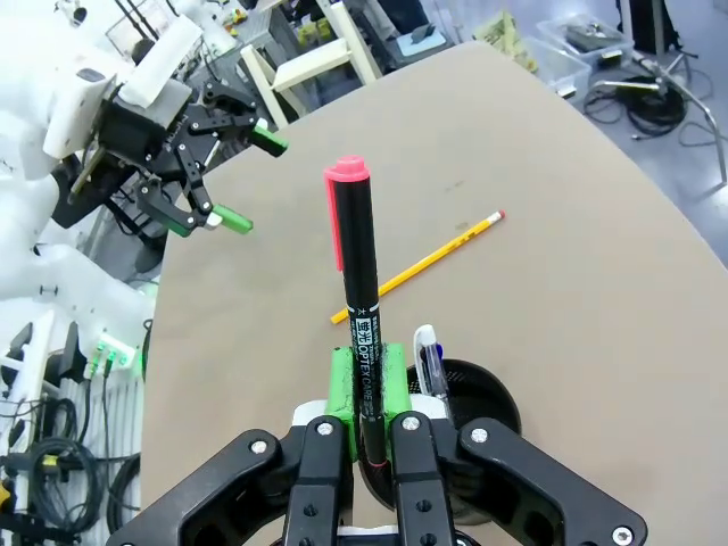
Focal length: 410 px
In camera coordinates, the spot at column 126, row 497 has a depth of 0.506 metres.
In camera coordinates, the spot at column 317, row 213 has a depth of 0.475 metres.
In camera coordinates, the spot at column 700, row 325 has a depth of 0.233 metres.
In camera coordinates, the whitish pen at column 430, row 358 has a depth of 0.201 metres.
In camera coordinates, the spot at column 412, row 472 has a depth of 0.082 metres.
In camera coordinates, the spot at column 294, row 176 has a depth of 0.540 metres.
